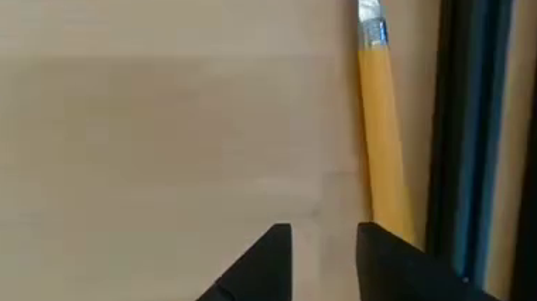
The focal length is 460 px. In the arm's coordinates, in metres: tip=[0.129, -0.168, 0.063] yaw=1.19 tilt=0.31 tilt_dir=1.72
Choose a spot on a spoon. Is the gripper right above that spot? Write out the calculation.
Spoon: at (373, 50)
Where the gripper would land: (265, 181)
Gap right in the picture ≈ 0.043 m
Gap up in the picture ≈ 0.051 m
Picture right, in the arm's axes = (cos(yaw), sin(yaw)) = (cos(1.19), sin(1.19)) = (0.372, 0.928)
Picture up, in the arm's axes = (-sin(yaw), cos(yaw)) = (-0.928, 0.372)
Move = gap right × picture right + gap up × picture up = 0.043 × (0.372, 0.928) + 0.051 × (-0.928, 0.372) = (-0.031, 0.059) m
Target = tip + move = (0.129, -0.168) + (-0.031, 0.059) = (0.098, -0.109) m
Distance to move = √((-0.031)² + 0.059²) = 0.067 m
Lined up (within 0.02 m)? 0.067 ≥ 0.02, so no
